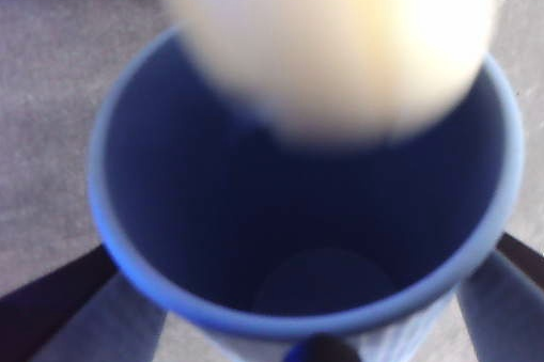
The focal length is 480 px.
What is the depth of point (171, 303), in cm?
6.3
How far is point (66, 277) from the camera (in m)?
0.075
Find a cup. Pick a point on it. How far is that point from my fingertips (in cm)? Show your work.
Where the fingertips would meet: at (314, 212), depth ≈ 13.4 cm
Cup: at (275, 244), depth ≈ 10.2 cm
Forward = object depth - fingertip depth = 10.2 - 13.4 = -3.2 cm
Right of the fingertips ≈ -0.8 cm
Down from the fingertips ≈ 0.1 cm
Distance = sqrt(forward^2 + right^2 + down^2) = sqrt((-3.2)^2 + (-0.8)^2 + 0.1^2) = 3.3 cm
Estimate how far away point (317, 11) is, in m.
0.127
